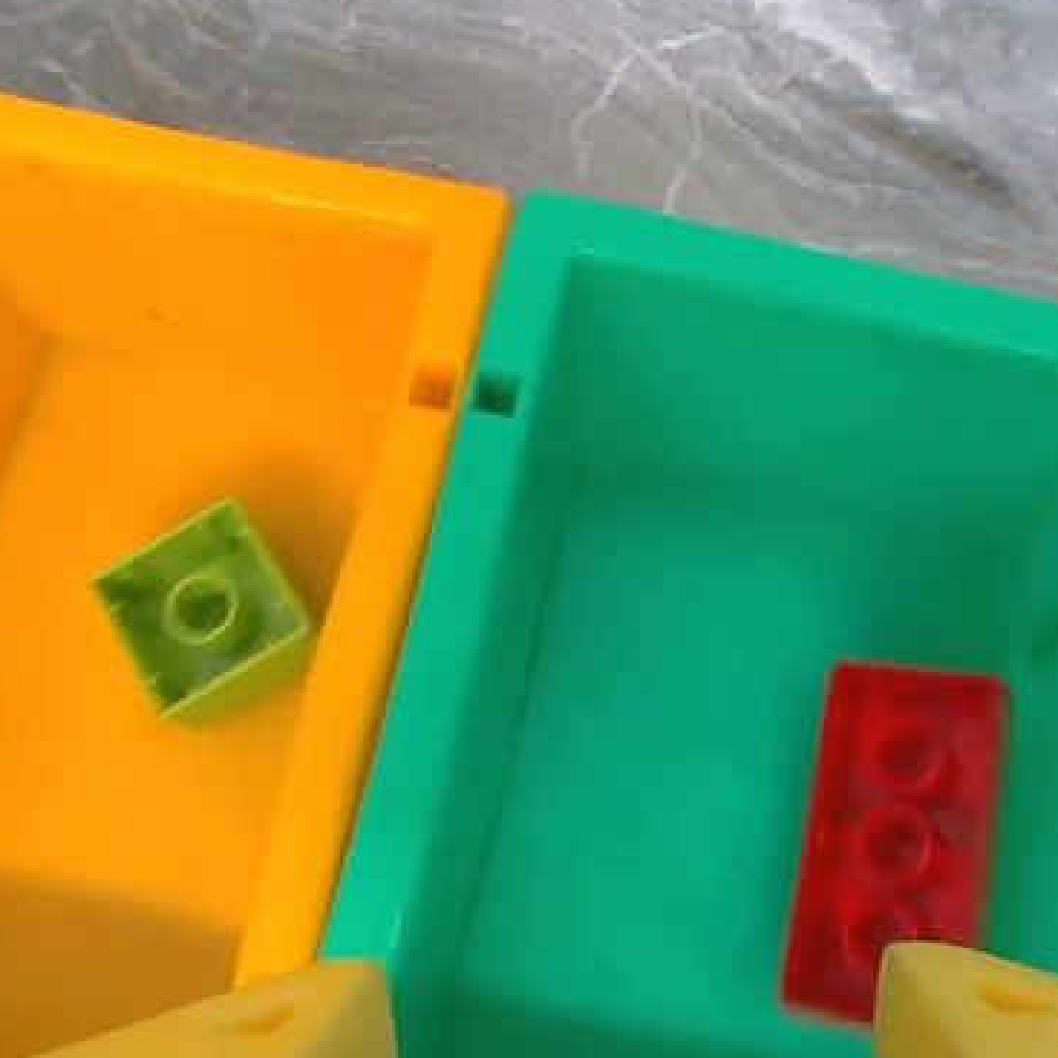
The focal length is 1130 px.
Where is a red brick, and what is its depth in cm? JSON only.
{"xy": [898, 797], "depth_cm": 20.2}
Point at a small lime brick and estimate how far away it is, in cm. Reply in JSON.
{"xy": [203, 606], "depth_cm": 21.6}
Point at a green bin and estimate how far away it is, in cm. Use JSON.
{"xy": [848, 307], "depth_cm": 16.9}
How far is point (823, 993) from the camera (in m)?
0.20
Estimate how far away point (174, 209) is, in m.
0.18
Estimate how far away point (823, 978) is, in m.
0.20
